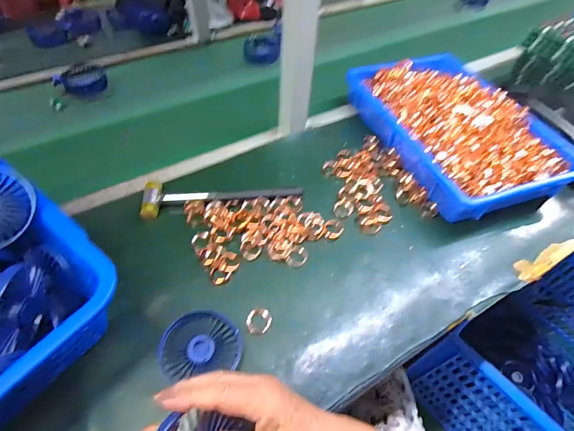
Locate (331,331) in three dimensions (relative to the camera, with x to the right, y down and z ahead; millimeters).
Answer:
(54, 141, 396)

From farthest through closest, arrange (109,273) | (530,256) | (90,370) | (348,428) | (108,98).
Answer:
(108,98), (530,256), (90,370), (109,273), (348,428)

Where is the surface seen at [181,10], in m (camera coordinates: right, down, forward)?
(-0.280, -0.544, 0.857)

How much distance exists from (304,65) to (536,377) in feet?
3.653

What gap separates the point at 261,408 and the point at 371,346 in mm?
187

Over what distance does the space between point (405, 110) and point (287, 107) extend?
0.212 metres

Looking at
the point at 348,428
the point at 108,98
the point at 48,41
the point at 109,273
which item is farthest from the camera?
the point at 48,41

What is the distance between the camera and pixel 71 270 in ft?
1.131

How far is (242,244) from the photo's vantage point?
1.476ft

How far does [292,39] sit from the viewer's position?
1.616ft

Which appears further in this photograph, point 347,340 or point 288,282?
point 288,282

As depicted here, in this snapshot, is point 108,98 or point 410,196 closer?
point 410,196

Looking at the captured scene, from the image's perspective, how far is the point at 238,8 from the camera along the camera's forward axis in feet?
3.030

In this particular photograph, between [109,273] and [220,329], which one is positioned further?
[220,329]

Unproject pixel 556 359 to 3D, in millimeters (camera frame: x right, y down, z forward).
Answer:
(803, 430, 1003)

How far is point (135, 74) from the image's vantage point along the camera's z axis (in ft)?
2.431

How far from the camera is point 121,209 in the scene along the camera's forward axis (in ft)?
1.518

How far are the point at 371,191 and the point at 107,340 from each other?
41.6 cm

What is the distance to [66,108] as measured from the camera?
0.669 m

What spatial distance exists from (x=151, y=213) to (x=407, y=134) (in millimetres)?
428

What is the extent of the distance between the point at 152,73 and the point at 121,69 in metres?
0.069

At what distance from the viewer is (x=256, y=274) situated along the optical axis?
43.2 centimetres

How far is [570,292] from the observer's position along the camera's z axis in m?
0.934
